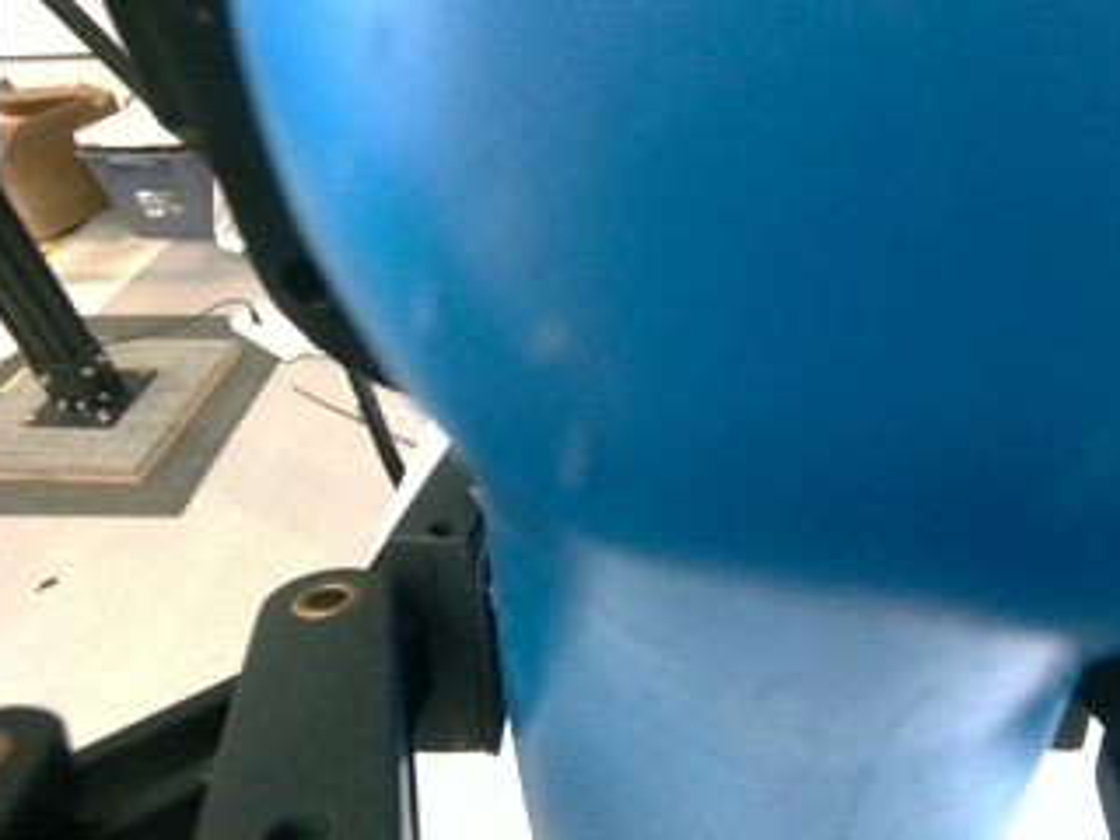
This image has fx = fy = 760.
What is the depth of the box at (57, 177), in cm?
208.9
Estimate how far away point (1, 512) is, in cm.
133.0
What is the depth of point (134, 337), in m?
1.727
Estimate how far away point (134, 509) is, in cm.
132.3
